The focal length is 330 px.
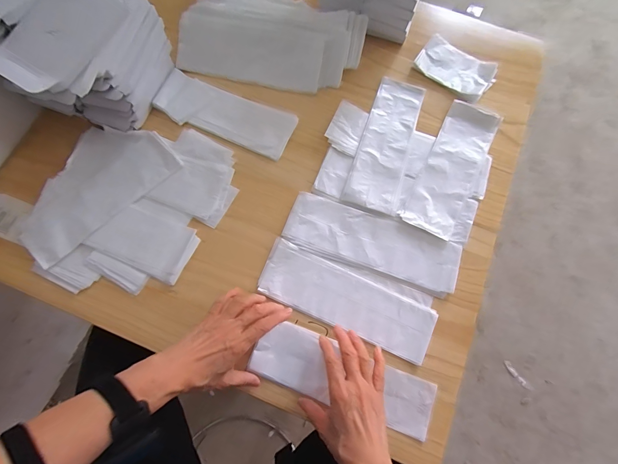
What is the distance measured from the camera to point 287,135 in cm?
54.5

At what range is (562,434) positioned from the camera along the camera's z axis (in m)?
0.86

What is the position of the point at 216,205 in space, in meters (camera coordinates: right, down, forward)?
(-0.143, -0.041, 0.509)

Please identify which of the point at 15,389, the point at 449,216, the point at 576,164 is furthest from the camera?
the point at 576,164

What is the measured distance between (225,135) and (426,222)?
0.34m

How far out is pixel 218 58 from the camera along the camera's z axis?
22.24 inches

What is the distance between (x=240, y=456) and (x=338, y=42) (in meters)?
0.96

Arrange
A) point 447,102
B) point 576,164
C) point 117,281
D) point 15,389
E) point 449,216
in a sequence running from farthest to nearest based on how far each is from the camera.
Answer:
1. point 576,164
2. point 15,389
3. point 447,102
4. point 449,216
5. point 117,281

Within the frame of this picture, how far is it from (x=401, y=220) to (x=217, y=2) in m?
0.47

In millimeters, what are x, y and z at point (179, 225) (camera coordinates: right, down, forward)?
(-195, -10, 493)

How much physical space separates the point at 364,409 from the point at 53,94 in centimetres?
50.1

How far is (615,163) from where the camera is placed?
1082mm

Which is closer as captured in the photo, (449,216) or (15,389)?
(449,216)

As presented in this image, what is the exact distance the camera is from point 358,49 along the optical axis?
563mm

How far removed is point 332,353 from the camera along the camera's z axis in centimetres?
40.9

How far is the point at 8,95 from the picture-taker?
1.575 ft

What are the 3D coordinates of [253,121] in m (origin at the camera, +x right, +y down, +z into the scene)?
(-0.092, -0.182, 0.542)

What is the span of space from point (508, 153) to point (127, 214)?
609 mm

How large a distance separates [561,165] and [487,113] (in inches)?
29.46

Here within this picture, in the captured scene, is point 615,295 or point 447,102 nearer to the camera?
point 447,102

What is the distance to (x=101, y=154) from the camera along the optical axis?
1.653 ft

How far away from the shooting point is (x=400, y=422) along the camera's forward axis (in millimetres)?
447
